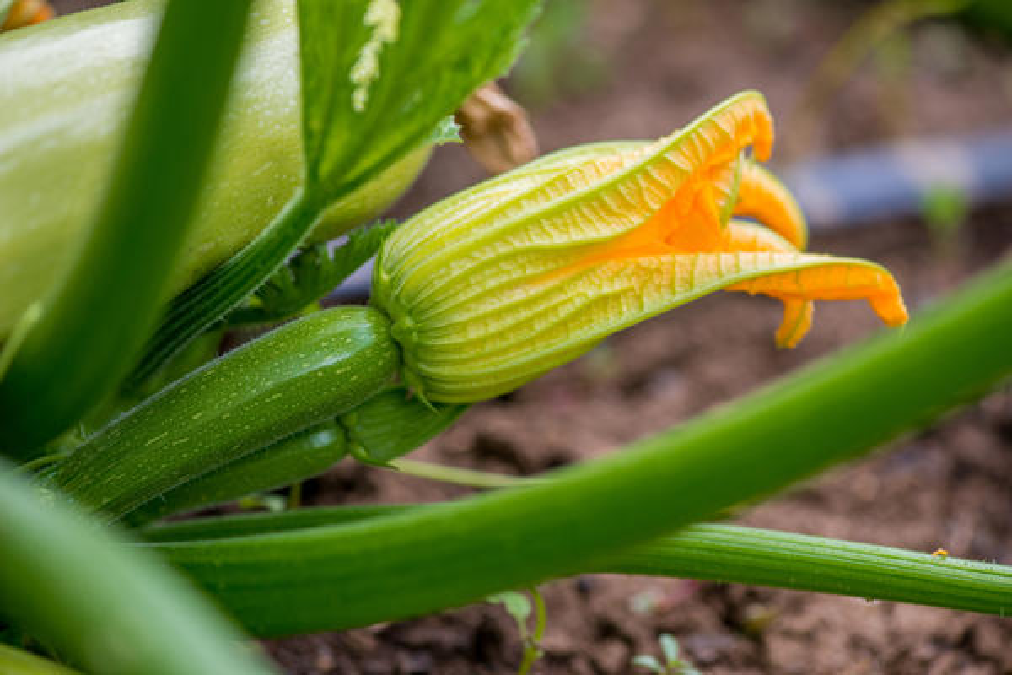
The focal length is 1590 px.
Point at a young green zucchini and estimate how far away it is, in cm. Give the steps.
Location: (231, 409)
Endpoints: (63, 490), (387, 331)
Span in the image = √((387 - 63)² + (490 - 331)²) = 361 px
Real span ≈ 8.5 cm
Depth = focal length × real span / span in the image = 1590 × 8.5 / 361 = 37.4 cm
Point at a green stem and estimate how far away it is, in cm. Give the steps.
Location: (618, 486)
Endpoints: (240, 615), (1009, 351)
Span in the image = √((1009 - 240)² + (615 - 351)²) = 813 px
Real span ≈ 15.0 cm
Depth = focal length × real span / span in the image = 1590 × 15.0 / 813 = 29.3 cm
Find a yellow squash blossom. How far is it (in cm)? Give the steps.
Location: (606, 253)
Endpoints: (378, 304), (798, 213)
Span in the image = √((798 - 378)² + (304 - 213)²) = 430 px
Real span ≈ 10.2 cm
Depth = focal length × real span / span in the image = 1590 × 10.2 / 430 = 37.7 cm
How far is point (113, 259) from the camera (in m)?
0.298
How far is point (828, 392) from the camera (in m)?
0.285
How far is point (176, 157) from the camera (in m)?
0.289
